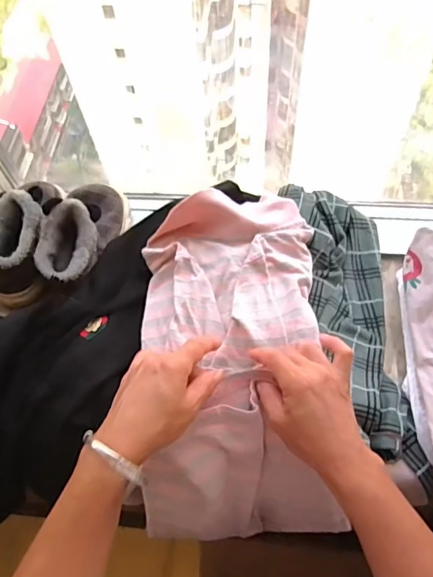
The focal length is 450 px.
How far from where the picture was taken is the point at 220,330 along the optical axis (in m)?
0.528

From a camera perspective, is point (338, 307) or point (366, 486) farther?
point (338, 307)

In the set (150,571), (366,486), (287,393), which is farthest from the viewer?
(150,571)

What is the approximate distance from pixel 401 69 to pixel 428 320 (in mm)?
486

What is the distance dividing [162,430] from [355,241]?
0.417 metres

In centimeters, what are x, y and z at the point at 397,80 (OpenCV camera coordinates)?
(31.8, -36.5, 79.6)

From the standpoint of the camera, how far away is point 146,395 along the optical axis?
39.6cm

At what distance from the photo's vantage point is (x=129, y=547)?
1.347m

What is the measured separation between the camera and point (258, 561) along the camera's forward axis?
1405 mm

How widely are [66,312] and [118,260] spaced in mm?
104

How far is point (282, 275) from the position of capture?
563mm

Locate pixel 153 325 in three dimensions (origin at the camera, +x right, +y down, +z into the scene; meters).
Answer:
(-0.079, 0.046, 0.567)

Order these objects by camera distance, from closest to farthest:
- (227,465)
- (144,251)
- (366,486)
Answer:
(366,486), (227,465), (144,251)

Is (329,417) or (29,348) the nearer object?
(329,417)

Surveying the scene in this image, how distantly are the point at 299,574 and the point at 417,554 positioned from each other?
4.061 feet

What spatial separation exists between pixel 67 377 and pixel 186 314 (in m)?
0.172

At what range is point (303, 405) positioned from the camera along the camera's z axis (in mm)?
406

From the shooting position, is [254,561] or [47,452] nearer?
[47,452]

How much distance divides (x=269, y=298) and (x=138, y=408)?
21.7cm

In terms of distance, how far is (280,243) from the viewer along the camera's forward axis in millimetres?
583

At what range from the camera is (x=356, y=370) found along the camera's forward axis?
0.551 metres

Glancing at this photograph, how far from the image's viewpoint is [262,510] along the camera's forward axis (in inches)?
20.55

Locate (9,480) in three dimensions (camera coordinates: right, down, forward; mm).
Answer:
(-260, 242, 571)
